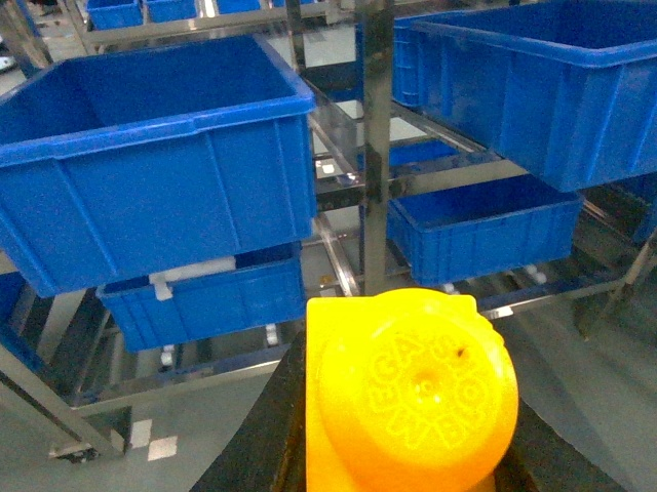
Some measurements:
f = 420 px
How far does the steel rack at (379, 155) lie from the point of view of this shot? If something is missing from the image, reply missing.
The picture puts the steel rack at (379, 155) at a depth of 61.7 centimetres.

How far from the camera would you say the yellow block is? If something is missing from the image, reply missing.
The distance between the lens and the yellow block is 6.2 centimetres.

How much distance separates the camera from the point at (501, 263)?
The distance from the camera to the point at (501, 263) comes out to 105.8 centimetres.

